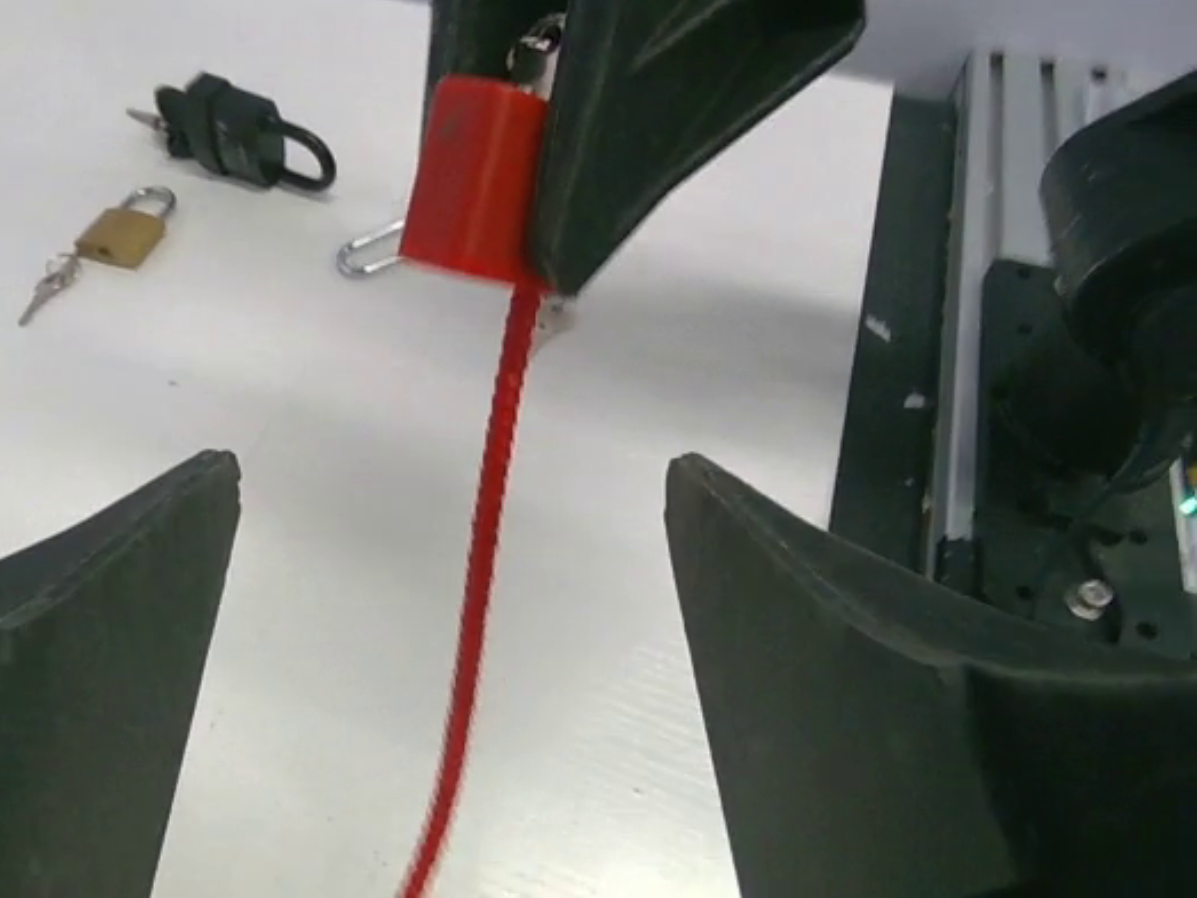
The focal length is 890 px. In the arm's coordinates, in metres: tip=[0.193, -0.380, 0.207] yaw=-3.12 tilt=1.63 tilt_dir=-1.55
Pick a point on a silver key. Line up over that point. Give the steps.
Silver key: pixel (60, 278)
Going straight down, the gripper lands at: (463, 822)
Gap right in the image ≈ -0.210 m
Gap up in the image ≈ 0.259 m
Image right, in the arm's axes = (cos(yaw), sin(yaw)) = (cos(-3.12), sin(-3.12)) = (-1.000, -0.022)
Image up, in the arm's axes = (-sin(yaw), cos(yaw)) = (0.022, -1.000)
Move = gap right × image right + gap up × image up = -0.210 × (-1.000, -0.022) + 0.259 × (0.022, -1.000) = (0.216, -0.254) m
Goal = tip + move = (0.193, -0.380) + (0.216, -0.254) = (0.409, -0.634) m
Distance to move = √(0.216² + (-0.254)²) = 0.333 m
Lined up to begin with (within 0.02 m)? 0.333 ≥ 0.02, so no
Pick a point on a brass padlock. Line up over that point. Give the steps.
Brass padlock: pixel (127, 232)
Going straight down, the gripper lands at: (463, 822)
Gap right in the image ≈ -0.180 m
Gap up in the image ≈ 0.284 m
Image right, in the arm's axes = (cos(yaw), sin(yaw)) = (cos(-3.12), sin(-3.12)) = (-1.000, -0.022)
Image up, in the arm's axes = (-sin(yaw), cos(yaw)) = (0.022, -1.000)
Move = gap right × image right + gap up × image up = -0.180 × (-1.000, -0.022) + 0.284 × (0.022, -1.000) = (0.186, -0.280) m
Goal = tip + move = (0.193, -0.380) + (0.186, -0.280) = (0.379, -0.660) m
Distance to move = √(0.186² + (-0.280)²) = 0.336 m
Lined up to begin with (within 0.02 m)? 0.336 ≥ 0.02, so no
